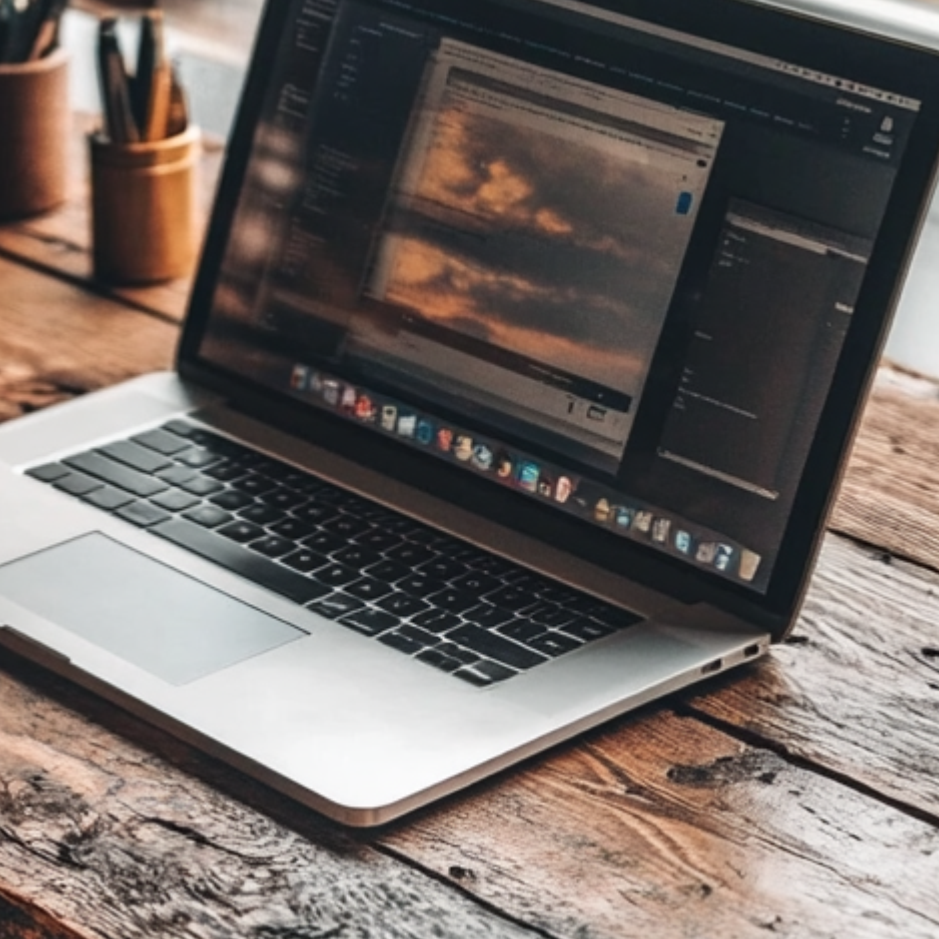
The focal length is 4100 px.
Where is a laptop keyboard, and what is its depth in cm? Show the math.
Pixel: (337, 553)
Edge pixels: (31, 467), (623, 629)
Apparent size = √((623 - 31)² + (629 - 467)²) = 614 px
True size ≈ 26.3 cm
Depth = focal length × true size / apparent size = 4100 × 26.3 / 614 = 175.6 cm
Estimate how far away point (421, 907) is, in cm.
154.4
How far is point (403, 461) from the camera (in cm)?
181.3
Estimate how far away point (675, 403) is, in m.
1.709
